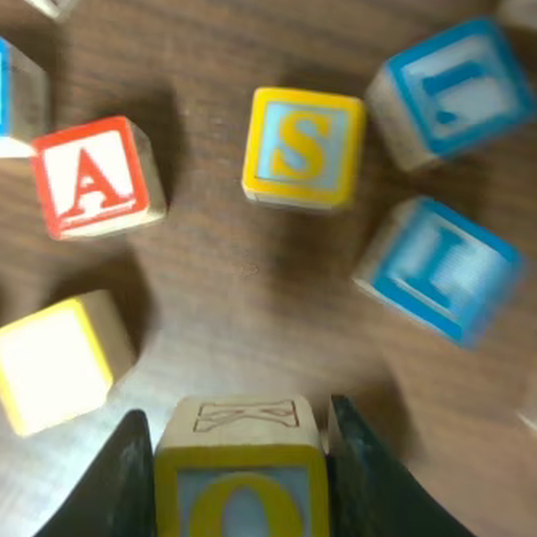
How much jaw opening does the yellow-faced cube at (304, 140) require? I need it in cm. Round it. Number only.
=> 3
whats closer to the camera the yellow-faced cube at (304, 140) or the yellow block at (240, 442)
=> yellow block
